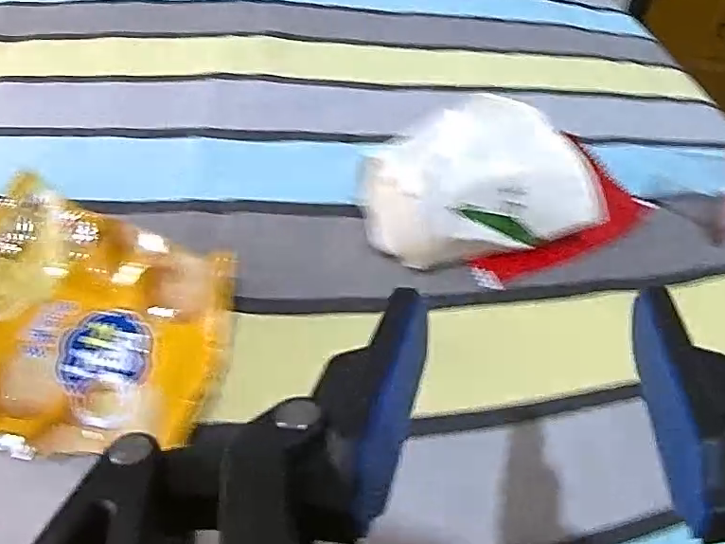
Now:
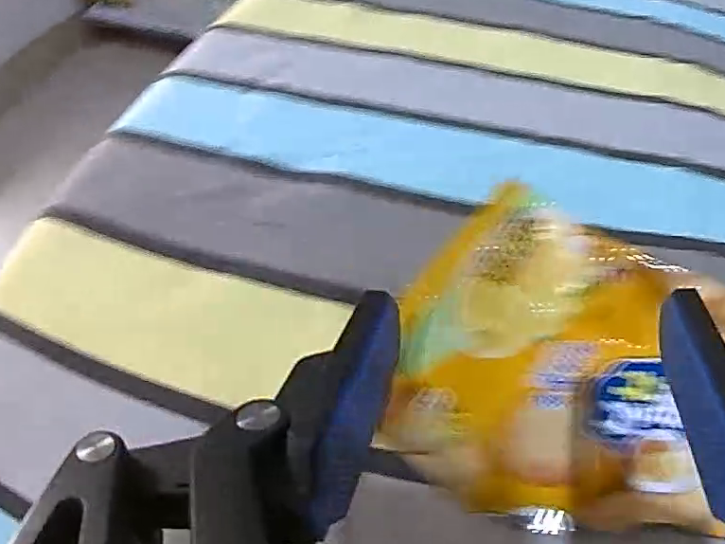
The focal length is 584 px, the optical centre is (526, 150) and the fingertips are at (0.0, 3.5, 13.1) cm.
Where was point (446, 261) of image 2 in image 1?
out of view
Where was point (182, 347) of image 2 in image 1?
out of view
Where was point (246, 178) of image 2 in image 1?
out of view
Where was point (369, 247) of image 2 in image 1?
out of view
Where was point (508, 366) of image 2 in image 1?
[10, 324]
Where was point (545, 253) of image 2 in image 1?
[45, 230]
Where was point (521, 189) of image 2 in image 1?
[31, 179]
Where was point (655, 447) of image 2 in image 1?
[102, 388]
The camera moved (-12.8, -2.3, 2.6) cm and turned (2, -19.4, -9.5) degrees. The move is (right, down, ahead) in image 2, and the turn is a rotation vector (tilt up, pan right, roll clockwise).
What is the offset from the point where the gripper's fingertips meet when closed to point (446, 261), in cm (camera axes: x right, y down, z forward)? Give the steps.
In image 1: out of view, so can't triangulate
Depth ≈ 17.9 cm
Right of the camera = (x - centre x) × depth / focal length = (446 - 526) × 17.9 / 584 = -2.5 cm
Down from the camera = (y - centre y) × depth / focal length = (261 - 150) × 17.9 / 584 = 3.4 cm
From the fingertips = (right, down, depth) - fingertips = (-2.5, 3.4, 17.9) - (0.0, 3.5, 13.1) = (-2.5, -0.1, 4.8) cm
Between the fingers? no
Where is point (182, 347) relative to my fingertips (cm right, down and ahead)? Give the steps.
In image 1: out of view, so can't triangulate
Depth ≈ 14.2 cm
Right of the camera ≈ -10.0 cm
Down from the camera ≈ 5.8 cm
From the fingertips = (right, down, depth) - fingertips = (-10.0, 5.8, 14.2) - (0.0, 3.5, 13.1) = (-10.0, 2.3, 1.1) cm
Between the fingers? no
